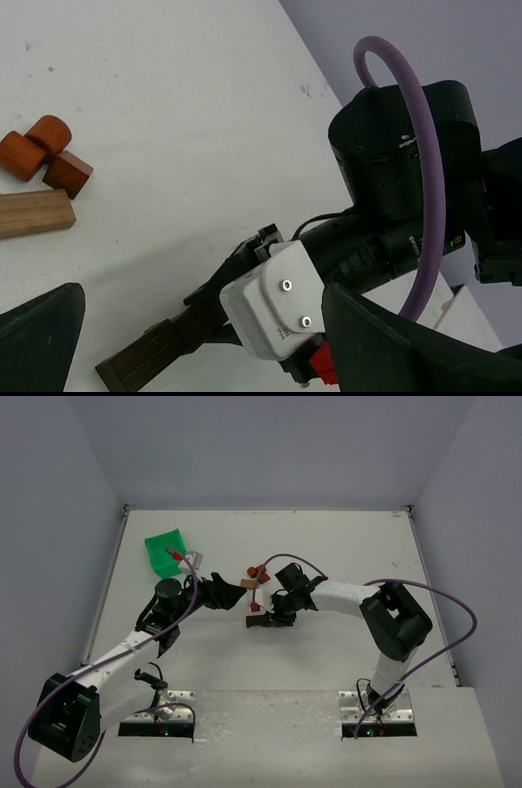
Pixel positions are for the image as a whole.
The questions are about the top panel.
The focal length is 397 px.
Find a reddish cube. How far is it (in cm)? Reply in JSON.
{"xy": [69, 173], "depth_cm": 32.0}
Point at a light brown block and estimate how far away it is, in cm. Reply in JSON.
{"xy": [31, 214], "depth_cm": 30.0}
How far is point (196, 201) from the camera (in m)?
0.436
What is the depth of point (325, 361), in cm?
19.9
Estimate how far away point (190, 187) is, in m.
0.439
